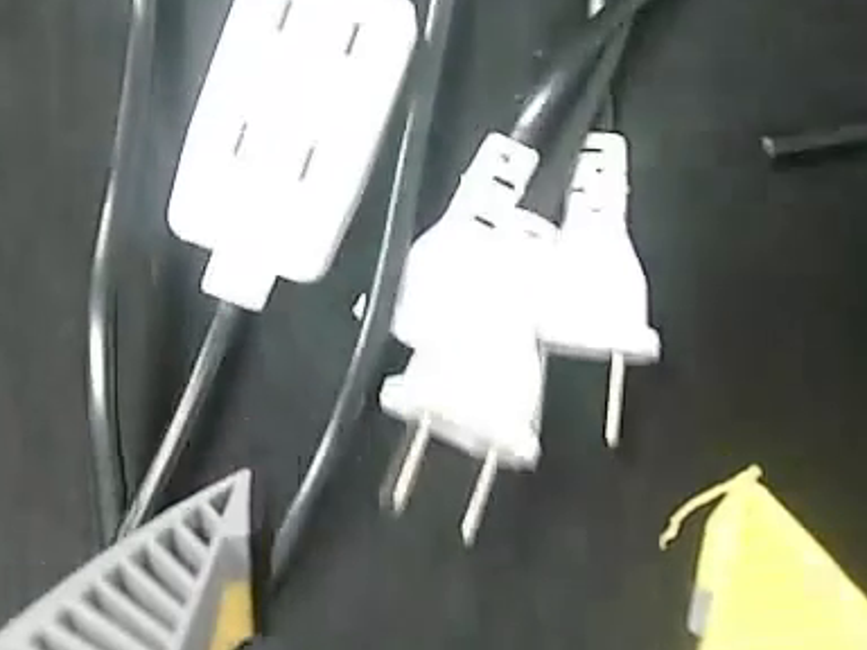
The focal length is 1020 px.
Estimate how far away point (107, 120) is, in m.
0.190
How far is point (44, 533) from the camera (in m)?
0.192
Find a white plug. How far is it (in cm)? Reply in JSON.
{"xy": [317, 44], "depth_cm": 16.7}
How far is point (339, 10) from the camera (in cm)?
16.7
